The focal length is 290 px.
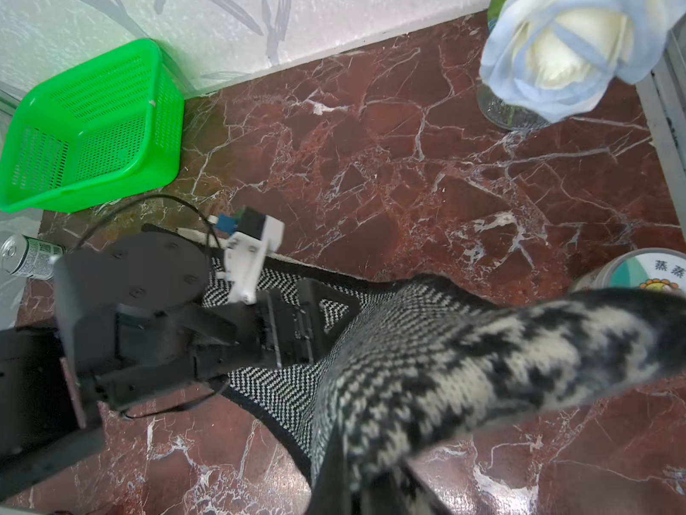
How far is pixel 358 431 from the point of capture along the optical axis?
6.8 cm

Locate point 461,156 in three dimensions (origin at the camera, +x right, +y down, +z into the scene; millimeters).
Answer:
(170, -135, 407)

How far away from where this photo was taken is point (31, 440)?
157mm

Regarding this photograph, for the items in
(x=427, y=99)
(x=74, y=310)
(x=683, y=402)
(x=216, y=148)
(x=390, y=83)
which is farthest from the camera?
(x=216, y=148)

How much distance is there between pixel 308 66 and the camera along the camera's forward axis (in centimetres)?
53.7

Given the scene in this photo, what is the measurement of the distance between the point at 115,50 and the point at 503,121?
690 millimetres

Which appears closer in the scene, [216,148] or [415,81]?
[415,81]

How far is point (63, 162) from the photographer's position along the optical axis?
0.663 metres

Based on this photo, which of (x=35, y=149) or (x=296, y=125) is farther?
(x=35, y=149)

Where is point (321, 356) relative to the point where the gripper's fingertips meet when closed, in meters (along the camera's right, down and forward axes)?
(-0.022, 0.027, 0.150)

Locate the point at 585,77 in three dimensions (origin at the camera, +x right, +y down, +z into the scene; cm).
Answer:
(11.6, -8.0, 13.4)

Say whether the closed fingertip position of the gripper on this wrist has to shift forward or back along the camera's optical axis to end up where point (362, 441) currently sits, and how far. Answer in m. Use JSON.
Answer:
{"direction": "back", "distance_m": 0.029}

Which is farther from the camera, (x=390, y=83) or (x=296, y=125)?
(x=296, y=125)

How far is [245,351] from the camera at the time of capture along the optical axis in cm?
25.1

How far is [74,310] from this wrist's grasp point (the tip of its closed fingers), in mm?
147

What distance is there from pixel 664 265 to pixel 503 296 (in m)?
0.141

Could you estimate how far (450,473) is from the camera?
32.2 cm

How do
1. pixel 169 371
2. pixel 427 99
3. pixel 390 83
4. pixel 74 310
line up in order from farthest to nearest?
pixel 390 83 > pixel 427 99 > pixel 169 371 > pixel 74 310

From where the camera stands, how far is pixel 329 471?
6.6 centimetres

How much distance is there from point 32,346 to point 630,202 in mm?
566

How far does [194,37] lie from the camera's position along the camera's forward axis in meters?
0.541

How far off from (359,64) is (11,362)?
0.540 meters

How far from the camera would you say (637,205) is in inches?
12.88

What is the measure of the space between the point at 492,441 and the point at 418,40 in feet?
1.815

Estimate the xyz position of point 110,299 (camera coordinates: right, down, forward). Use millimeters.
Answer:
(-120, 20, 153)

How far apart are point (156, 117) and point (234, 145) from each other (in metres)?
0.124

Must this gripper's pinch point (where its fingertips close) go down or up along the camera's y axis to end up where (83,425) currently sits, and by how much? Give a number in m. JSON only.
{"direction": "down", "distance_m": 0.043}
